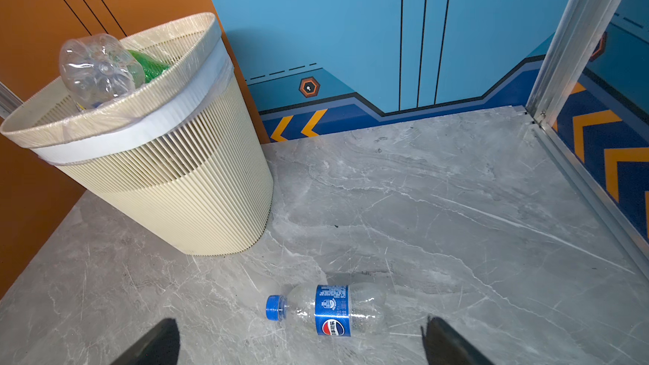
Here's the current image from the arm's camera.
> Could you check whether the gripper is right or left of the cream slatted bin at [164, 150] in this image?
right
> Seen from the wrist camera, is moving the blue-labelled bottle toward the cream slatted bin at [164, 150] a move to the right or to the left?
left
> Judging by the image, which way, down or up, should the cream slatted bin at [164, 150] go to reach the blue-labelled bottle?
down
